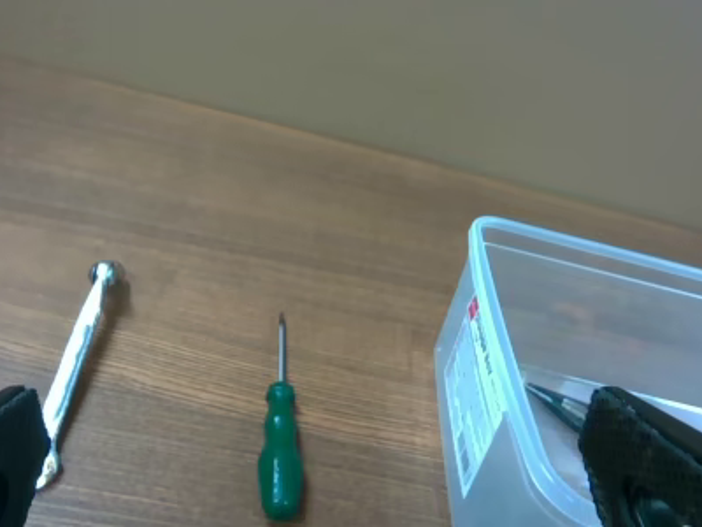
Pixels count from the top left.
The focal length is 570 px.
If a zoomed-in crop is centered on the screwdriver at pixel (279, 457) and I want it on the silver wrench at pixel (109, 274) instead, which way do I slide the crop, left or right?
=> left
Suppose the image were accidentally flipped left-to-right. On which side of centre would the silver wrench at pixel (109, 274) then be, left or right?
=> right
